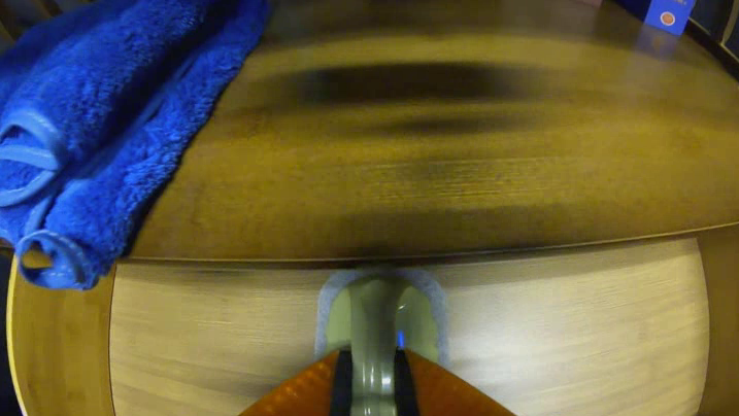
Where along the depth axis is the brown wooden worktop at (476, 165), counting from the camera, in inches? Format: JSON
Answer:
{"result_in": 3.8}
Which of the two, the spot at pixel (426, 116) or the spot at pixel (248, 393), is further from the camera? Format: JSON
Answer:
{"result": "spot at pixel (248, 393)"}
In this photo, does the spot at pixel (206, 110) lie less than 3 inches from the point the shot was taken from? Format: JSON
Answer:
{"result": false}
